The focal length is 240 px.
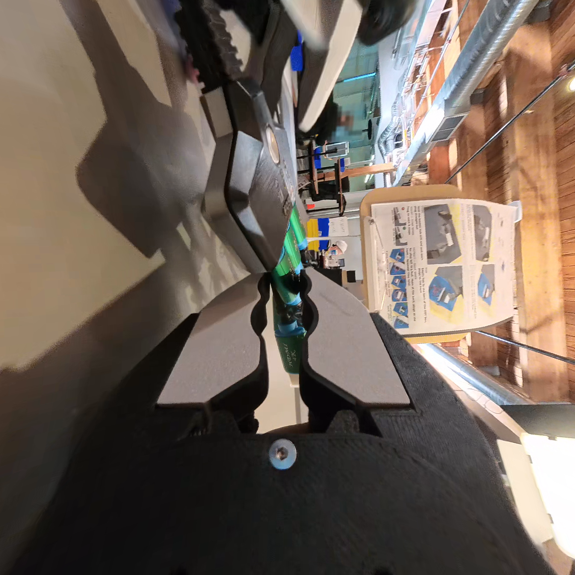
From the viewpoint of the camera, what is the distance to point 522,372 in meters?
2.94

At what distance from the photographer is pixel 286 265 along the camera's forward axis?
0.12 m

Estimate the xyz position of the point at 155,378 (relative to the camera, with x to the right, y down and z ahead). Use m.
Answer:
(-0.038, 0.026, 0.069)

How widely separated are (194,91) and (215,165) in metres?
0.12

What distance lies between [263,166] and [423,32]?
23.915 feet

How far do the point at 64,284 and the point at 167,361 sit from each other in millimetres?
41

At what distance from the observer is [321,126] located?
350.2 cm

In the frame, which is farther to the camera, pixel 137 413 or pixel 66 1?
pixel 66 1

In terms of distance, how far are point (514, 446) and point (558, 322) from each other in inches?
131.51

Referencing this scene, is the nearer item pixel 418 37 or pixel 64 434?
pixel 64 434

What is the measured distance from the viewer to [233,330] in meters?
0.09

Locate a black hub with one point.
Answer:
(252,199)

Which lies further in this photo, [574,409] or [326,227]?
[326,227]

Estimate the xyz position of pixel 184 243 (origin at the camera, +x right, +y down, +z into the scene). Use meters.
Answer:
(-0.059, -0.025, 0.137)

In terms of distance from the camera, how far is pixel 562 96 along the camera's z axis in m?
2.59

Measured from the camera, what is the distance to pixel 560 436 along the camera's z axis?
19.37 inches

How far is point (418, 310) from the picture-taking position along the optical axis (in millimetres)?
514

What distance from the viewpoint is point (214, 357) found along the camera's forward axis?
0.250 ft

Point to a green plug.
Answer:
(284, 289)
